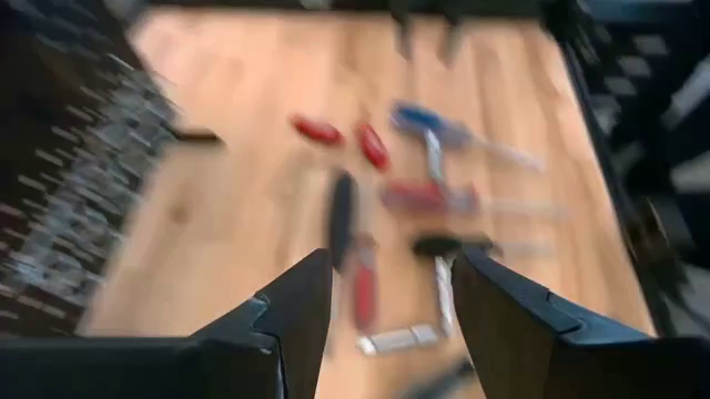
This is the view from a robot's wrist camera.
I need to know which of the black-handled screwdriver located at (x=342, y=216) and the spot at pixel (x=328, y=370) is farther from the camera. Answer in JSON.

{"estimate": "black-handled screwdriver located at (x=342, y=216)"}

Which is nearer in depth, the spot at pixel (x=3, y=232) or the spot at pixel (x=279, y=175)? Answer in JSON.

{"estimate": "spot at pixel (x=3, y=232)"}

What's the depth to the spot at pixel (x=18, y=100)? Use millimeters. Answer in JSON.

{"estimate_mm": 256}

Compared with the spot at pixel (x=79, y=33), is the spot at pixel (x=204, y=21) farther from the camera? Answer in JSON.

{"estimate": true}

